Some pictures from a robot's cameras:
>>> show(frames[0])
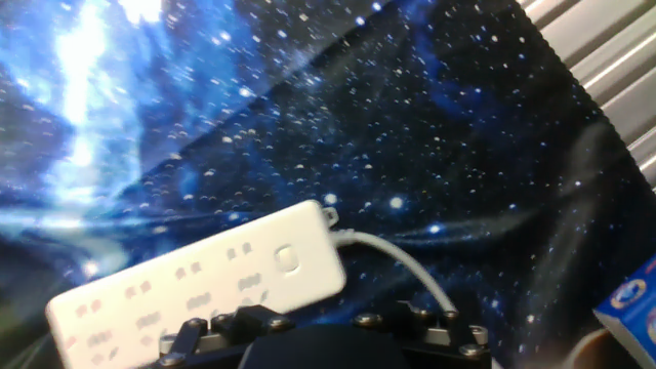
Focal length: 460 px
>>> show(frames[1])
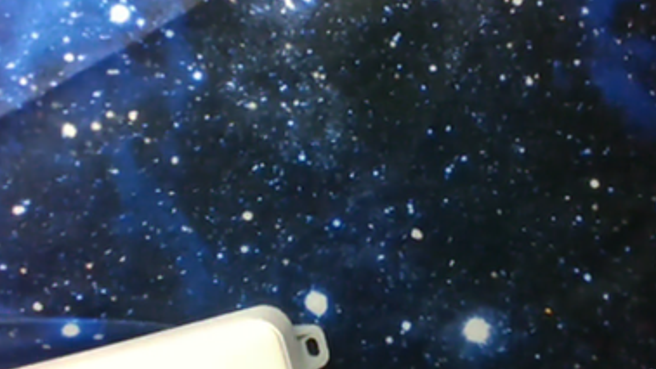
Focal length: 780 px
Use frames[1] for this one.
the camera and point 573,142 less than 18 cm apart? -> No.
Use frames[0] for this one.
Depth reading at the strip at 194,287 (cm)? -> 35.6
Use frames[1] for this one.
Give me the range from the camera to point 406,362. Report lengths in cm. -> 26.0
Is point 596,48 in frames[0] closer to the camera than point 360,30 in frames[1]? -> No.
